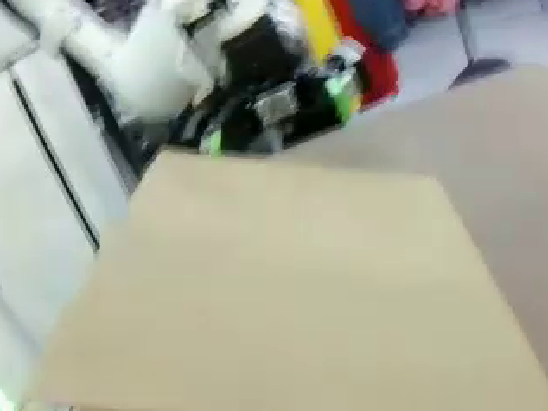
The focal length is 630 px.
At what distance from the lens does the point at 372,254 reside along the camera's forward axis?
30.9cm

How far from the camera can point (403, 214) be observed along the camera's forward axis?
0.359 metres

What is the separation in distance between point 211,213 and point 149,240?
47 mm

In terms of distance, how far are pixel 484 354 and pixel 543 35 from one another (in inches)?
182.44

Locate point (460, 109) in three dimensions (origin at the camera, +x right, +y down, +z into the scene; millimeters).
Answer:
(235, -126, 768)

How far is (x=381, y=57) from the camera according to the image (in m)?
1.799

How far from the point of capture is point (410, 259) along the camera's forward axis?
1.004ft

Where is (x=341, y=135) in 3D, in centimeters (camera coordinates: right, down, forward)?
(9.3, -9.9, 87.1)

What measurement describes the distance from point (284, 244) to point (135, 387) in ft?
0.428

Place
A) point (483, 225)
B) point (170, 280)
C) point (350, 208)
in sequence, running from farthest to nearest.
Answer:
point (483, 225) > point (350, 208) > point (170, 280)

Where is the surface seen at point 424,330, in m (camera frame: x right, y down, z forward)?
(0.061, 0.051, 0.247)

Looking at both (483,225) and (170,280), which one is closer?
(170,280)

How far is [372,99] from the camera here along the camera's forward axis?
1.799 metres

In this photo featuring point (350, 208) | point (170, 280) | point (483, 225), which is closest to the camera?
point (170, 280)

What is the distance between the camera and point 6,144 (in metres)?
1.482

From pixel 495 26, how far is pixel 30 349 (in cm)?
505.8

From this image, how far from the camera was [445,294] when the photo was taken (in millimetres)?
275

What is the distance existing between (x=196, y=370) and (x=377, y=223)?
6.45 inches

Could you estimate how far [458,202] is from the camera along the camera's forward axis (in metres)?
0.551

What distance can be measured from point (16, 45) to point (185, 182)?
2.507ft

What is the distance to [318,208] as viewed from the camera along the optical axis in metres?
0.362
